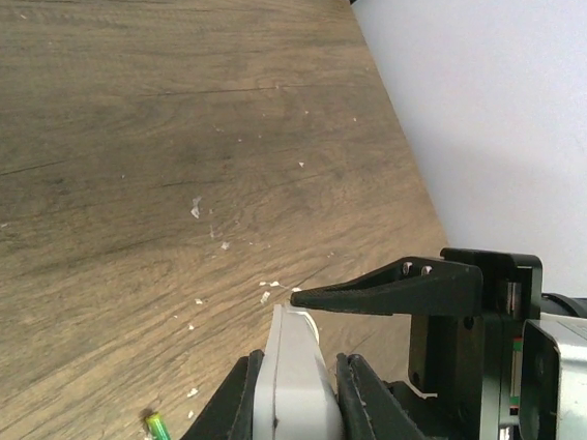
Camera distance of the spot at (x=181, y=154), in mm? Somewhere near 393 mm.
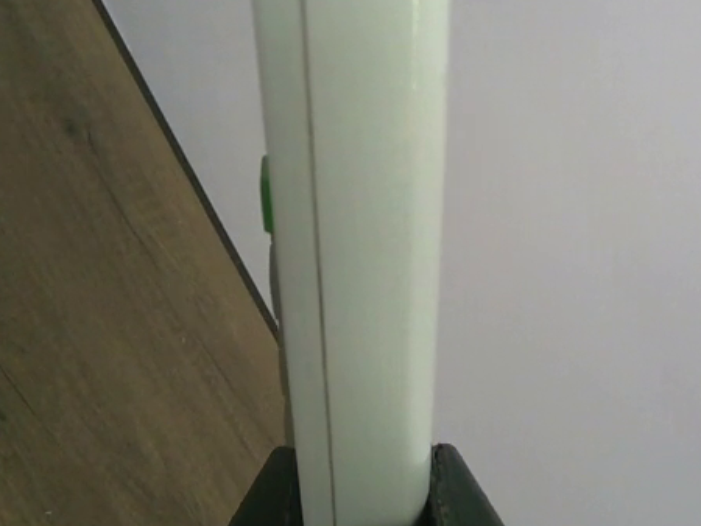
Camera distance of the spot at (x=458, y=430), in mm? Somewhere near 542 mm.
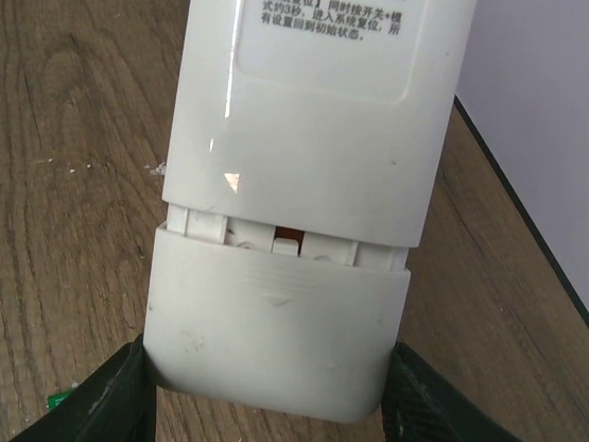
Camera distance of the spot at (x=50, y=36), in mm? Somewhere near 339 mm.
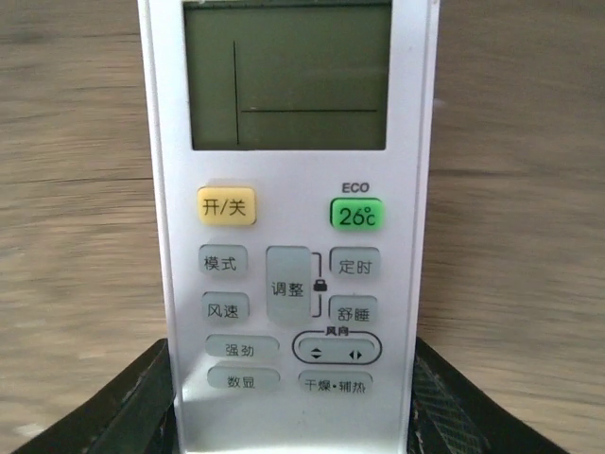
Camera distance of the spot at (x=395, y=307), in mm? Somewhere near 77 mm.
